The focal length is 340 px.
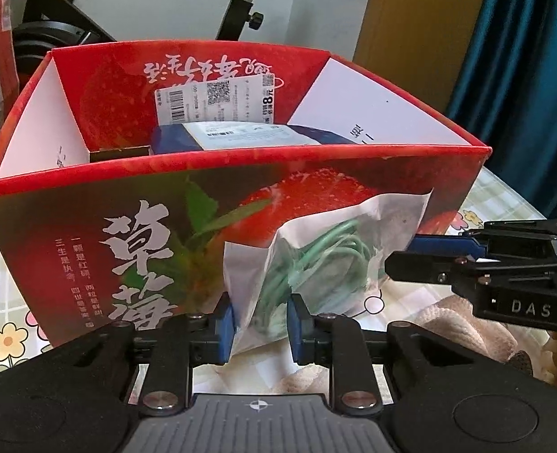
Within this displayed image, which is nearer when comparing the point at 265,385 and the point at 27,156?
the point at 27,156

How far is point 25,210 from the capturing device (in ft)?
0.310

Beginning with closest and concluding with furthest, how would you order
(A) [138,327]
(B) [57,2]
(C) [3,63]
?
(A) [138,327], (C) [3,63], (B) [57,2]

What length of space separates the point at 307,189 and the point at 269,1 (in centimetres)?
121.1

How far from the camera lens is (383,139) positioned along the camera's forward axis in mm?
294

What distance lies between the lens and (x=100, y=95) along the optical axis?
0.888ft

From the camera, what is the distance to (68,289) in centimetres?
12.7

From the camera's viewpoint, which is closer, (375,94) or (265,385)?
(265,385)

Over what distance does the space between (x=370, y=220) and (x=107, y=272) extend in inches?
5.12

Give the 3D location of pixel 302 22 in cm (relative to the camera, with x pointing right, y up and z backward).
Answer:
(9.3, 71.3, -102.8)

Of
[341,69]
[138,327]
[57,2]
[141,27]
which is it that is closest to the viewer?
[138,327]

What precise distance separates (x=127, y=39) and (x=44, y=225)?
118.6 cm

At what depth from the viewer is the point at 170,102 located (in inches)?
12.25

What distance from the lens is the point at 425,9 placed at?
2.024ft

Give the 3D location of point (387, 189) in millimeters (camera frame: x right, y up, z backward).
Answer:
(61, 20, -181)

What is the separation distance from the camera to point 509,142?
27.92 inches

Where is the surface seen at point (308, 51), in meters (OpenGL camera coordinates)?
(0.036, 0.197, -0.344)

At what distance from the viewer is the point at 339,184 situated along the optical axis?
16.0 cm

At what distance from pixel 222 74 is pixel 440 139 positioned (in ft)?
0.720

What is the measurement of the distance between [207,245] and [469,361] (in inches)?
4.49

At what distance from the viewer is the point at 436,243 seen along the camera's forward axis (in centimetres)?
20.4

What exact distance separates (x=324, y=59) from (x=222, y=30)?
642mm

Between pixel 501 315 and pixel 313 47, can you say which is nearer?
pixel 501 315
